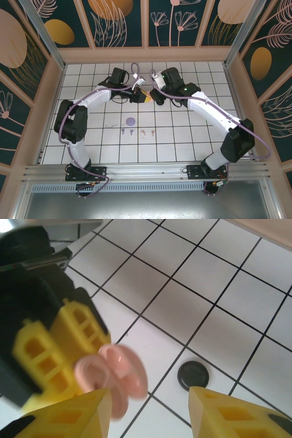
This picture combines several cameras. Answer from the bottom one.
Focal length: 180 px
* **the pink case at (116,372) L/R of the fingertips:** left
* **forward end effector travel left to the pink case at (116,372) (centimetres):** 3
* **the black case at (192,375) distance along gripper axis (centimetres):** 15
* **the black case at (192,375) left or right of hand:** right
